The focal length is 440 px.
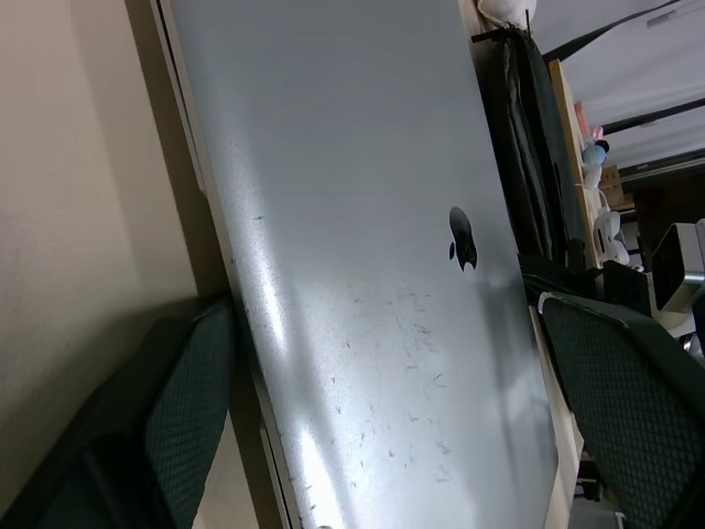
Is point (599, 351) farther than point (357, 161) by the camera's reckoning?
No

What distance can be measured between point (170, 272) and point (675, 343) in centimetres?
9.3

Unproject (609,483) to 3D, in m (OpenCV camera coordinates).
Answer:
(0.045, 0.039, 0.076)

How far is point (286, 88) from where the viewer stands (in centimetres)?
9.7

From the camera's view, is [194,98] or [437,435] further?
[437,435]

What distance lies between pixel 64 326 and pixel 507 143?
32.3 cm

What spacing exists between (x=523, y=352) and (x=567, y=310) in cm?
13.7

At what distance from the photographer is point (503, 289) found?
20.6cm

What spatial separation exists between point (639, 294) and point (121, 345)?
0.29m

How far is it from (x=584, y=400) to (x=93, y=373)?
91 mm

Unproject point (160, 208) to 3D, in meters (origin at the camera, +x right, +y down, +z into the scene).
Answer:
(-0.041, -0.011, 0.090)

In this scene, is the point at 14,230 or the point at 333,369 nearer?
the point at 14,230

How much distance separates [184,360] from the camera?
67 millimetres

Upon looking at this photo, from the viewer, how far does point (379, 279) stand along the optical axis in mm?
113

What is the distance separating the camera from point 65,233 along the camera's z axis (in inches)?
2.99

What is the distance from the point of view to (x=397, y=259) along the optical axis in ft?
0.40

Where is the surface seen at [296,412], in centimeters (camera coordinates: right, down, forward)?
(-1.2, 3.0, 8.7)

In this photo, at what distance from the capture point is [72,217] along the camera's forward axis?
7.7 cm

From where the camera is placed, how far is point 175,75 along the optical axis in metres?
0.08

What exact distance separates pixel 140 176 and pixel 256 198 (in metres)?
0.03

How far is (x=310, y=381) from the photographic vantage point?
0.09 metres
